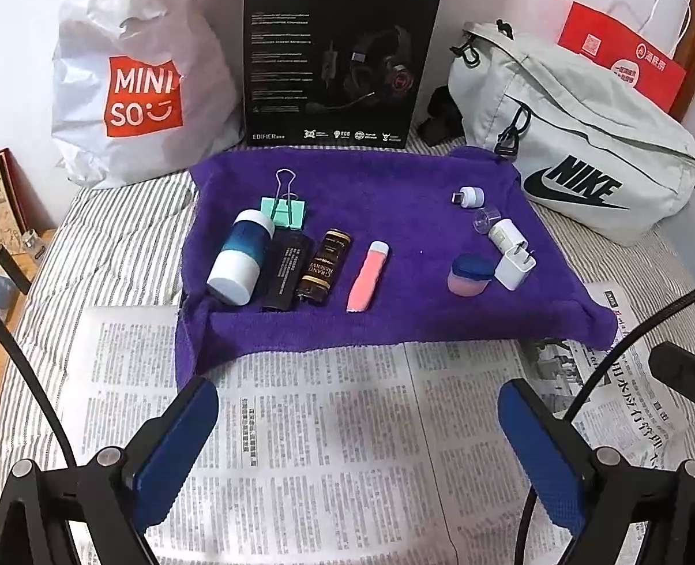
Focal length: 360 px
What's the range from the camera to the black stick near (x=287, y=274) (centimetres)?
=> Approx. 27.7 centimetres
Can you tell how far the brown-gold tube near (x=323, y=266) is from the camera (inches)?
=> Approx. 11.3 inches
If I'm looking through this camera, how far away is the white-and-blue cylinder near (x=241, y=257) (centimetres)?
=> Approx. 25.5 centimetres
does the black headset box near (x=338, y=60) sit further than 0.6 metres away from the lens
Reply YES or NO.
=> NO
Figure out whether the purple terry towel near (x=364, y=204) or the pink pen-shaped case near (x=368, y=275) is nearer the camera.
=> The pink pen-shaped case
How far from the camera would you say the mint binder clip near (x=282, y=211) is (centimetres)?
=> Approx. 31.9 centimetres
